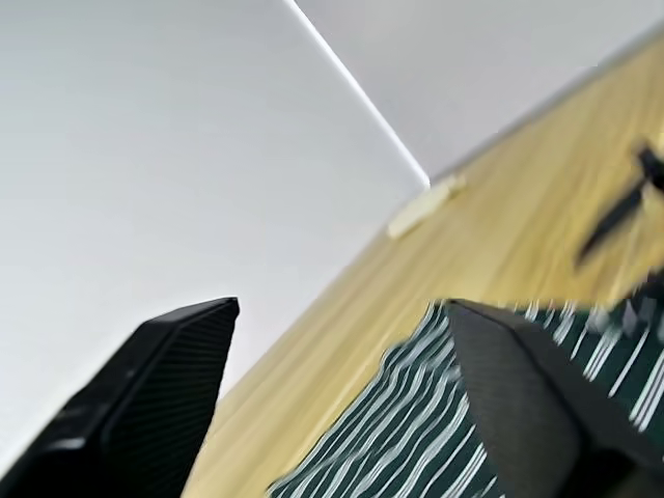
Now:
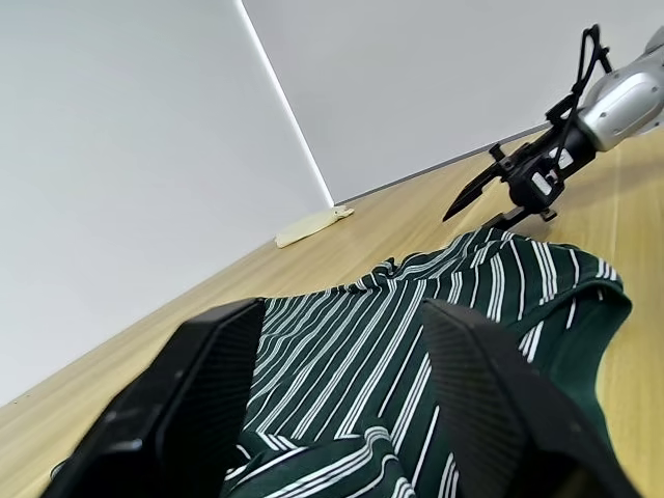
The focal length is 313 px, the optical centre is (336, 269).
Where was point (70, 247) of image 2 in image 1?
[223, 277]
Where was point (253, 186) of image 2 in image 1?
[352, 185]
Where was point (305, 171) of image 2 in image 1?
[396, 157]
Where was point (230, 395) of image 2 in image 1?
on the gripper
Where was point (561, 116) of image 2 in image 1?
out of view
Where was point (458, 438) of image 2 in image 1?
on the gripper
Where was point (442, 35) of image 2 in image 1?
out of view
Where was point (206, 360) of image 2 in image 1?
on the gripper
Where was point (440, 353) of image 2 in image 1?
on the gripper
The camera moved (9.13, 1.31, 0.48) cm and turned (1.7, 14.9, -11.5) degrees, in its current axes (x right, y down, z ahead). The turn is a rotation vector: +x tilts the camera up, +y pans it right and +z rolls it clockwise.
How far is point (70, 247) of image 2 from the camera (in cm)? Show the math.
In image 1: (223, 277)
Lens distortion: small
Without the rotation = (223, 277) rotated by (-1.7, -14.9, 11.5) degrees = (119, 253)
Parallax in x = 119 − 70 = 49 px
Pixels from centre = 119 − 336 = -217 px
Depth = (focal length × move right − pixels from centre × move ahead) ÷ parallax = (313 × 9.13 − (-217) × 0.48) ÷ 49 = (2857.69 − (-104.16)) ÷ 49 = 2961.85 ÷ 49 = 60.4 cm
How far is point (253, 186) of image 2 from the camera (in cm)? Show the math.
In image 1: (352, 185)
Lens distortion: small
Without the rotation = (352, 185) rotated by (-1.7, -14.9, 11.5) degrees = (286, 190)
Parallax in x = 286 − 253 = 33 px
Pixels from centre = 286 − 336 = -50 px
Depth = (focal length × move right − pixels from centre × move ahead) ÷ parallax = (313 × 9.13 − (-50) × 0.48) ÷ 33 = (2857.69 − (-24)) ÷ 33 = 2881.69 ÷ 33 = 87.3 cm
